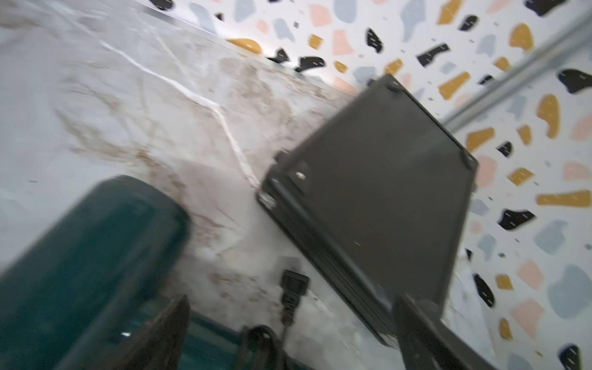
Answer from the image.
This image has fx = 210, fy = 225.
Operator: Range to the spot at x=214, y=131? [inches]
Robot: 9.8
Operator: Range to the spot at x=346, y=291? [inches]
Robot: 8.2
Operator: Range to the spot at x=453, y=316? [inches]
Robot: 10.8
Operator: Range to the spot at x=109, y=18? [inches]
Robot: 10.0
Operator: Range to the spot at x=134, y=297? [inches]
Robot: 4.8
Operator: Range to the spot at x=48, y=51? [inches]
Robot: 8.4
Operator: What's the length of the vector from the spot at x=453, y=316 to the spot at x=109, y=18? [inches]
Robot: 21.9
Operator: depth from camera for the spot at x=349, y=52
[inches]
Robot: 13.6
